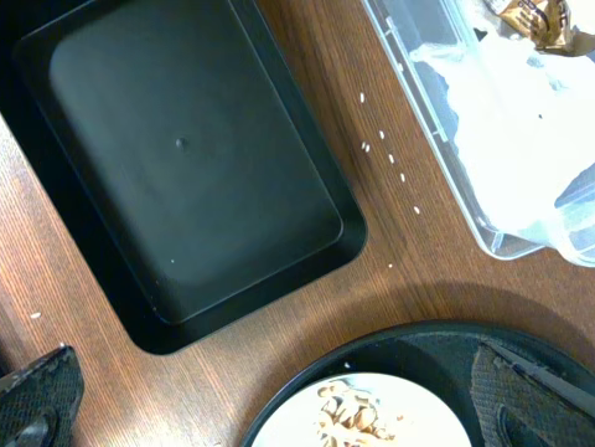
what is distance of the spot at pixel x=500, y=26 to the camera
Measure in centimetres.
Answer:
Approx. 30.1 cm
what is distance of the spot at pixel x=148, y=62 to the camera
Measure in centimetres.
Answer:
Approx. 30.2 cm
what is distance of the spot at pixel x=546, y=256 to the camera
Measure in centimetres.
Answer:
Approx. 34.0 cm
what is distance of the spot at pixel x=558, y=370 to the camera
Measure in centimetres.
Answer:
Approx. 33.9 cm
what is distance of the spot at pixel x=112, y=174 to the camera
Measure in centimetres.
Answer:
Approx. 30.7 cm
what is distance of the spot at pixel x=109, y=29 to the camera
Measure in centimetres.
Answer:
Approx. 29.8 cm
